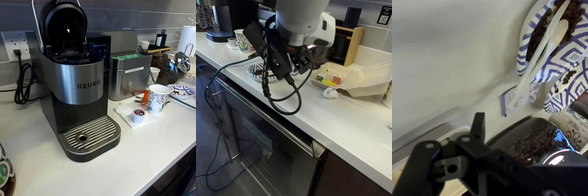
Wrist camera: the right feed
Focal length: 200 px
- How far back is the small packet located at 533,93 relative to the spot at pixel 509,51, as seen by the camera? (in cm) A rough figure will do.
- 8cm
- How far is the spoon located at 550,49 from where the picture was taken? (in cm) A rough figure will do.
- 27cm
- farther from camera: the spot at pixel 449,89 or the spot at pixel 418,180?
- the spot at pixel 449,89
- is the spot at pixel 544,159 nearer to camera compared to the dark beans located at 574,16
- nope
